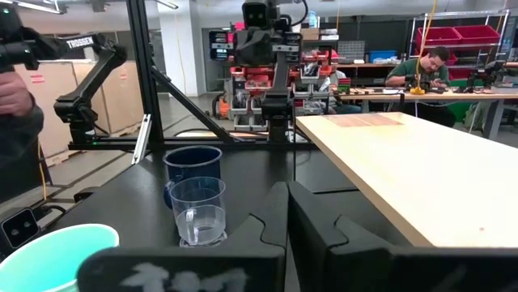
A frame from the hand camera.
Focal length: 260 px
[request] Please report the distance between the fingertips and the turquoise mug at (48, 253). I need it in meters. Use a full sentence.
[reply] Right now, the turquoise mug at (48, 253) is 0.256 meters from the gripper tips.
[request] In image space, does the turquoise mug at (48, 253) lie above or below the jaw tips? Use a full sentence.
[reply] The turquoise mug at (48, 253) appears below the jaw tips in the image.
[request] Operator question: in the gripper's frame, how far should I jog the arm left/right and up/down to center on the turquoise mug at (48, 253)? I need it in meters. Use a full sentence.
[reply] The alignment correction needed for the turquoise mug at (48, 253) in the gripper's frame is 0.206 meters to the left and 0.120 meters down.
